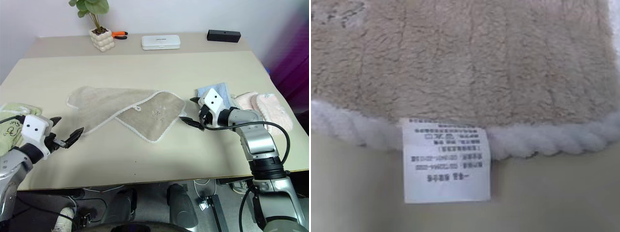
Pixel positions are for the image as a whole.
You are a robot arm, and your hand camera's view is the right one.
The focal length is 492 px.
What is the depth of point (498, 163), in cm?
14.4
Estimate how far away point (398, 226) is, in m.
0.130
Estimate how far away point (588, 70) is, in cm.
16.6
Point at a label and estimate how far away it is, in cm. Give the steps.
Location: (446, 160)
Edges: (403, 161), (490, 158)
Span in the image = √((490 − 403)² + (161 − 158)²) = 87 px
True span ≈ 2.5 cm
Distance from the camera = focal length × true span ÷ span in the image = 492 × 2.5 ÷ 87 = 14.1 cm
